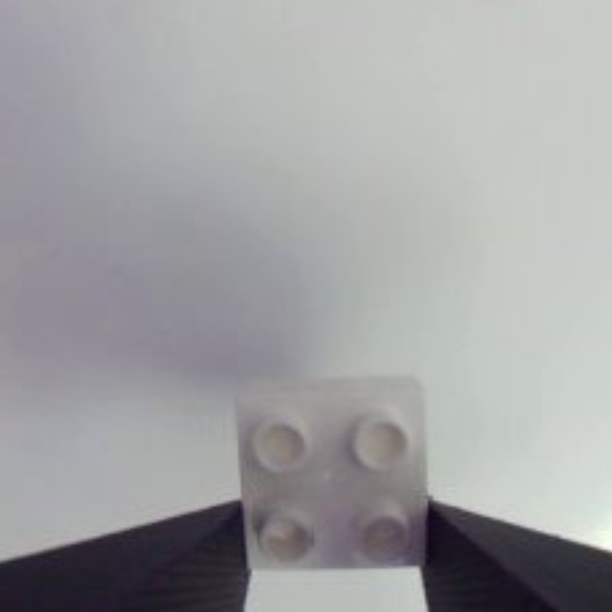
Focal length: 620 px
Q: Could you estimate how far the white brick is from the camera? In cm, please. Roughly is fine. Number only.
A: 10
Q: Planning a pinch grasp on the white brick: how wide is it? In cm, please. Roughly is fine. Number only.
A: 3
